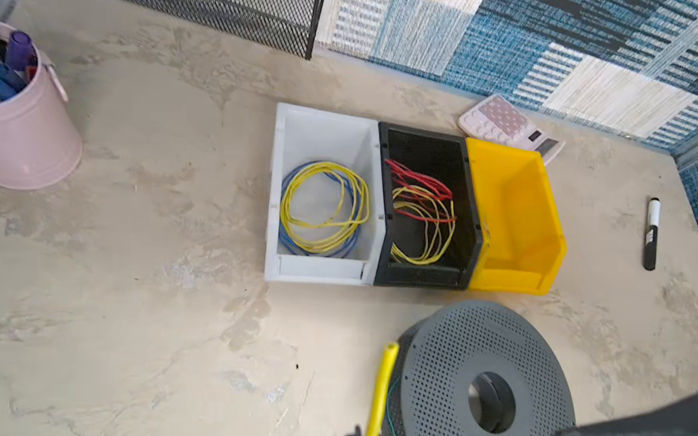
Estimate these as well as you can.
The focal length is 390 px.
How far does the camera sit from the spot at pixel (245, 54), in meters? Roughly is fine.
0.58 meters from the camera.

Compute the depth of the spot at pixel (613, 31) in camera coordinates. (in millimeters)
About 601 millimeters.

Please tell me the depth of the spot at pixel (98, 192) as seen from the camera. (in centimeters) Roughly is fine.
Looks like 44 centimeters.

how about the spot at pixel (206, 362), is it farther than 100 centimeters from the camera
no

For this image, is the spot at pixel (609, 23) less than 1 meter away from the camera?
yes

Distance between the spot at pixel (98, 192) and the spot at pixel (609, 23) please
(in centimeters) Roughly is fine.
It's about 73 centimeters.

